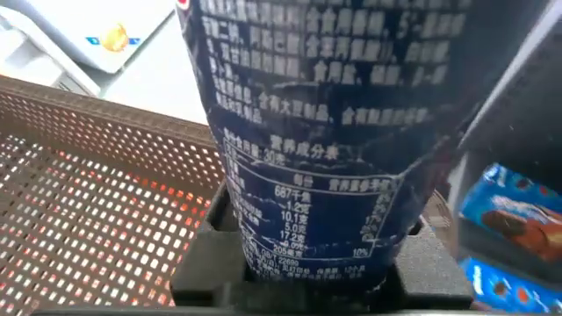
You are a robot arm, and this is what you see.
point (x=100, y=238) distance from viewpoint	28.0 centimetres
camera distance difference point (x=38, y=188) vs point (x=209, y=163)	6.9 centimetres
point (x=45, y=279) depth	26.7 centimetres
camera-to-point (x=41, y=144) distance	34.1 centimetres
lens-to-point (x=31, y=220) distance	29.7 centimetres
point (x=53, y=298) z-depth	25.9 centimetres
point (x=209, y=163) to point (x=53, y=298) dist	19.4 centimetres
